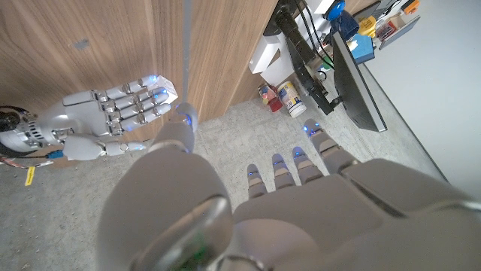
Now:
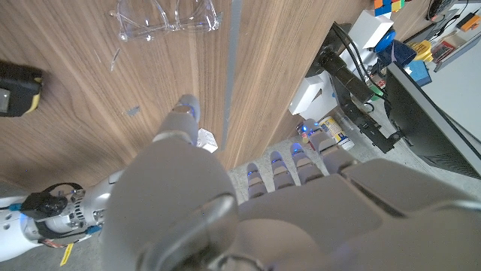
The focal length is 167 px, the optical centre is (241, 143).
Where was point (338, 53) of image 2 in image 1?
[294, 16]
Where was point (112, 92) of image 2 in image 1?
[54, 18]
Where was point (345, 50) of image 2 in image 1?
[300, 12]
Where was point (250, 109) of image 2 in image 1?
[210, 61]
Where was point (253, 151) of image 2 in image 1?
[216, 108]
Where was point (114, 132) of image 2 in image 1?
[61, 66]
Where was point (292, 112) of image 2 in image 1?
[252, 71]
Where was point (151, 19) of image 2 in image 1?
out of view
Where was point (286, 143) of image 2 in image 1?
[249, 104]
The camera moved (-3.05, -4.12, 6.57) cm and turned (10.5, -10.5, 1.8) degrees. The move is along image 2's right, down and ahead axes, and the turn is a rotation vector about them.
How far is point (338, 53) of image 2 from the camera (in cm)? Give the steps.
Match in image 1: (294, 16)
Lens distortion: small, but non-square pixels can throw off triangulation
Depth ≈ 56.4 cm
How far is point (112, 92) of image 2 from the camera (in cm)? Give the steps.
Match in image 1: (54, 18)
Lens distortion: small, but non-square pixels can throw off triangulation
Depth ≈ 29.1 cm
